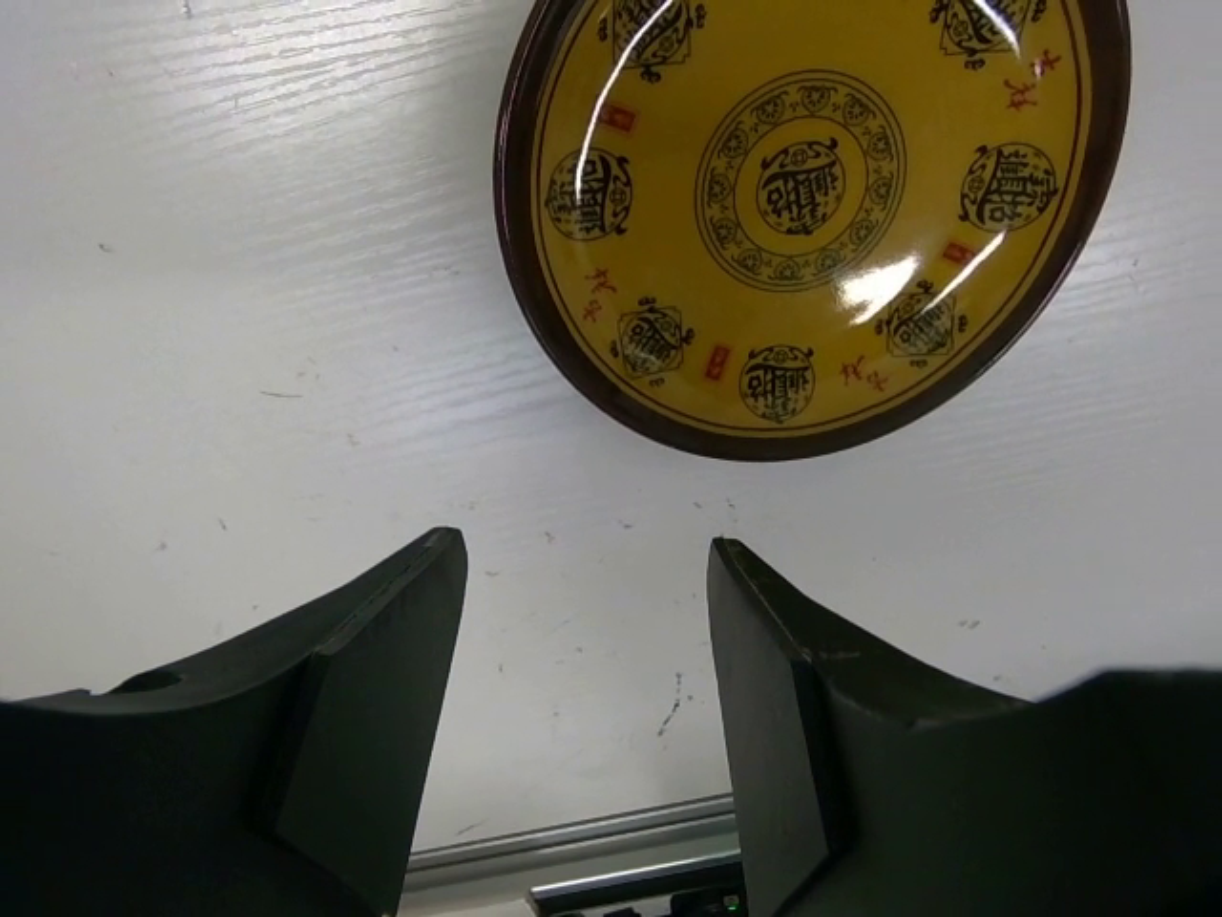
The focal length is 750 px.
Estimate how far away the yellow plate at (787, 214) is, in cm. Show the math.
Physical size ~ 14.9 cm
Opposite edges: (501, 230), (1089, 230)
Size in the image = 1089 - 501 = 588 px
Depth = focal length * physical size / size in the image = 750 * 14.9 / 588 = 19.0 cm
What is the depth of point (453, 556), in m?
0.147
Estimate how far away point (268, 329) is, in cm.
21.1
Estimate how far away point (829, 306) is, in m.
0.208
